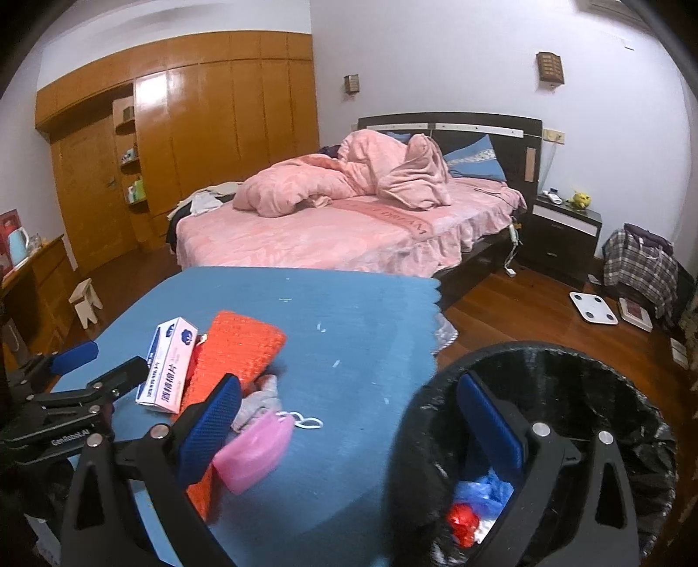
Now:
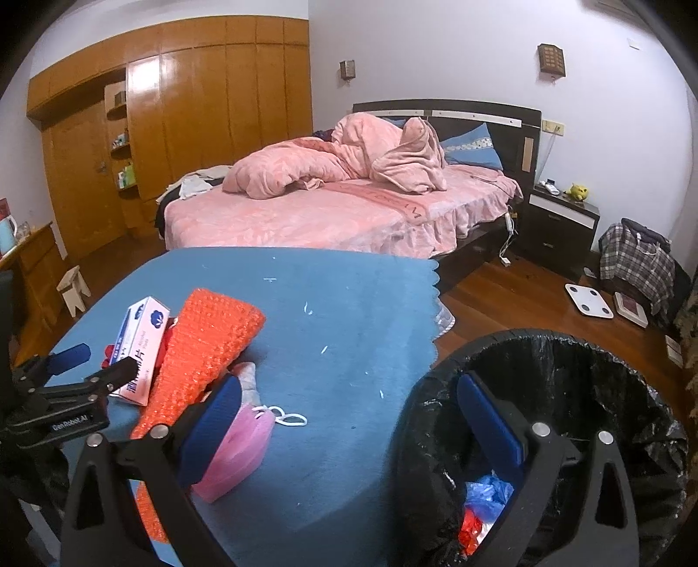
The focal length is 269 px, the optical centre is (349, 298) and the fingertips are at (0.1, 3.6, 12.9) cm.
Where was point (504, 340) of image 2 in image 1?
[496, 352]
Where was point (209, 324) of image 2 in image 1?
[236, 342]
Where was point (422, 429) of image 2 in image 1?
[419, 429]
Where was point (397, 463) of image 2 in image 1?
[397, 458]
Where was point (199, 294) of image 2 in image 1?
[225, 315]
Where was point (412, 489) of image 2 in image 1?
[410, 478]
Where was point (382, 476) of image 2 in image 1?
[385, 471]
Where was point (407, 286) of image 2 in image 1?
[409, 304]
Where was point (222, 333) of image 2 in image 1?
[249, 350]
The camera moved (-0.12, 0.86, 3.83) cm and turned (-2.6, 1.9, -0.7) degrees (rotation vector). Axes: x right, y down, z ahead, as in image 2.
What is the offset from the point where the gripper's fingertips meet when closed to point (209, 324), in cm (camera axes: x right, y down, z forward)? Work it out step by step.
Match in image 1: (236, 342)
Lens distortion: too large to triangulate
Estimated depth ≈ 20.3 cm
Right of the camera ≈ -11.7 cm
Down from the camera ≈ 2.2 cm
Offset = (right, down, depth) - fingertips = (-11.7, 2.2, 20.3) - (0.1, 3.6, 12.9) = (-11.8, -1.4, 7.4) cm
Is that point where the fingertips would close? no
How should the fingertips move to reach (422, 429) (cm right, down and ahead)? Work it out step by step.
Match in image 1: (419, 429)
Lens distortion: noticeable, but triangulation still works here
Without the rotation = (419, 429) rotated by (2.6, -1.9, 0.7) degrees = (407, 414)
Shift in x = 407 - 422 = -15 px
Pixels from centre = 407 - 349 = 58 px
Depth = (focal length × move right - pixels from centre × move ahead) / shift = (269 × (-0.12) - 58 × 3.83) / (-15) = (-32.28 - 222.14) / (-15) = -254.42 / (-15) = 17.0 cm
Right of the camera ≈ 5.2 cm
Down from the camera ≈ 9.4 cm
Offset = (right, down, depth) - fingertips = (5.2, 9.4, 17.0) - (0.1, 3.6, 12.9) = (5.1, 5.8, 4.1) cm
Is that point where the fingertips would close? no
